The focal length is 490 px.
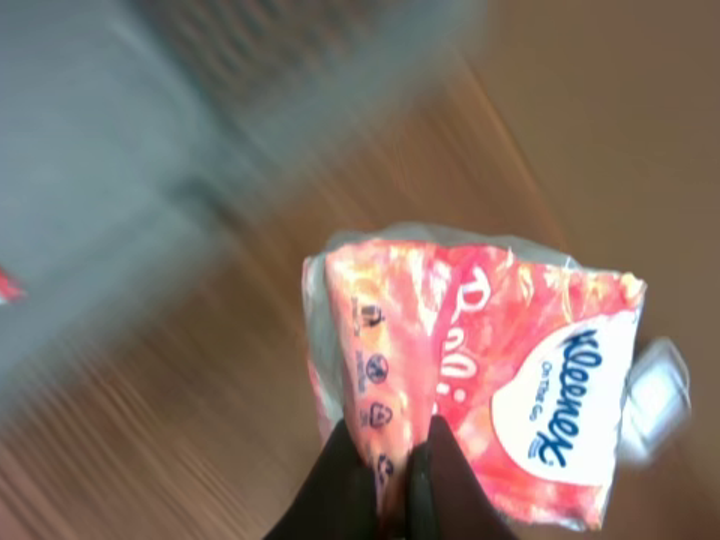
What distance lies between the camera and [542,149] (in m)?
0.598

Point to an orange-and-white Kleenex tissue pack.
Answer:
(512, 375)

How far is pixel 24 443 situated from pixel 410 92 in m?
0.471

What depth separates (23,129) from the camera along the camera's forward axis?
329 millimetres

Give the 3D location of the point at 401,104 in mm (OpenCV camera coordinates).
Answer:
(46, -183, 535)

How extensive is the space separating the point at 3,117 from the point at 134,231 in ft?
0.337

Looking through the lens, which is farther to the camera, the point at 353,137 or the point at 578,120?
the point at 578,120

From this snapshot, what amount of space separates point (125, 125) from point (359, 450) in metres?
0.349

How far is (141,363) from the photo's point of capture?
378 millimetres

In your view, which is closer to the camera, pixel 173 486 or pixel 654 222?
pixel 173 486

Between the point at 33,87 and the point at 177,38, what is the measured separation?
0.106 m

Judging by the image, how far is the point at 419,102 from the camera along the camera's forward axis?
1.801 feet

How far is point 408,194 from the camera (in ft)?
1.721

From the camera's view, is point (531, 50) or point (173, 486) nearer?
point (173, 486)

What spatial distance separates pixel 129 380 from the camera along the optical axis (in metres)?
0.373

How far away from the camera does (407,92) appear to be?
54.2 centimetres

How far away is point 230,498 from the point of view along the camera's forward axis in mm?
396

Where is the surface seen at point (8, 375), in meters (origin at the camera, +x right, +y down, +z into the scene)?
(-0.233, 0.070, 0.338)
